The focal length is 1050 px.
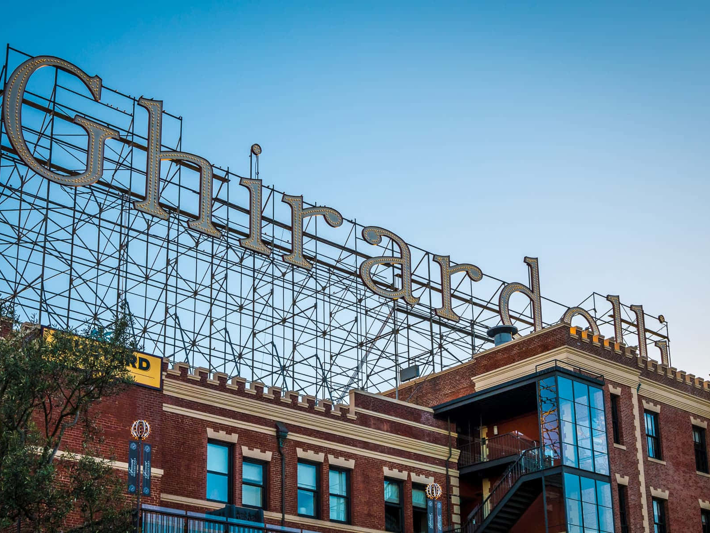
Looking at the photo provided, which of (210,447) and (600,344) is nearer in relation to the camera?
(210,447)

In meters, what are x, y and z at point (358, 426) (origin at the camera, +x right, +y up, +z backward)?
(0.12, -6.01, -39.54)

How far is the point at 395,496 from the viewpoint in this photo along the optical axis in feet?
132

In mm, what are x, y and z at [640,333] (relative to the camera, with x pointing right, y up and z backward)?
(15159, -3541, -56038)

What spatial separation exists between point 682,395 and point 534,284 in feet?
41.4

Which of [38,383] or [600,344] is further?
[600,344]

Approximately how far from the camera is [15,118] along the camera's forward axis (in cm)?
3790

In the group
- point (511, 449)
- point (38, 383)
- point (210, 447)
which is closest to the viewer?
point (38, 383)

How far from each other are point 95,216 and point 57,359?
1747 cm

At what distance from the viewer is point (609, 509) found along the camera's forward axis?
39725 mm

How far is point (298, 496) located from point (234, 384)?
4.61 m

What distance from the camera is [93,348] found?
2566 centimetres

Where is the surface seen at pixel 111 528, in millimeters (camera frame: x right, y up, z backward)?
(-5776, -6218, -24877)

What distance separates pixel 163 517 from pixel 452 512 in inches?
612

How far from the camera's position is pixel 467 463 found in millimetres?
42737

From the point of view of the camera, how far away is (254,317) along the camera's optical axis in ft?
153

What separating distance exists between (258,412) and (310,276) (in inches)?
527

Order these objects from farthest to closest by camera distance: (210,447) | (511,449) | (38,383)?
(511,449)
(210,447)
(38,383)

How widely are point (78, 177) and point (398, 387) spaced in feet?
56.5

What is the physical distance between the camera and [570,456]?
128 feet

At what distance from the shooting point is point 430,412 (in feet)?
141

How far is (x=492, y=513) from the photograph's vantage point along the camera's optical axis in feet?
129

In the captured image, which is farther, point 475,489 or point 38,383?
point 475,489
